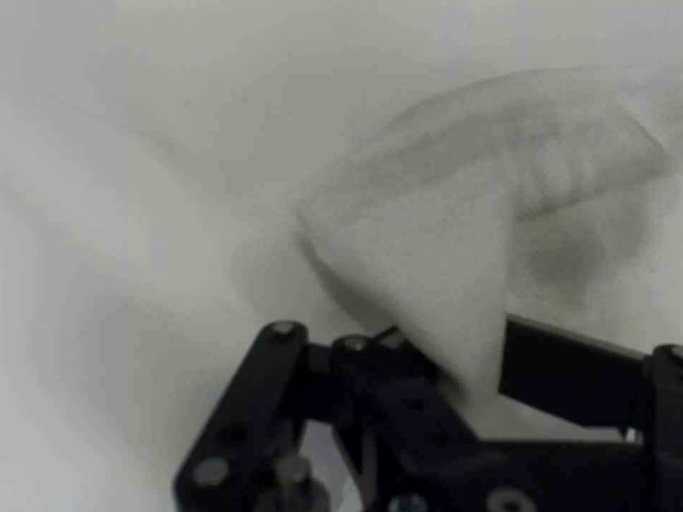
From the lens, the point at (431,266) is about 14 centimetres away.
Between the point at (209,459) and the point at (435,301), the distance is 7 centimetres.
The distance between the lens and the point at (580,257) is 17 centimetres.
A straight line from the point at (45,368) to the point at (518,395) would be 13 centimetres long.
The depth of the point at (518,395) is 14 centimetres.
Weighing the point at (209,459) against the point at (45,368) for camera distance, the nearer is the point at (209,459).
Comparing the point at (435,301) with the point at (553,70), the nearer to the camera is the point at (435,301).
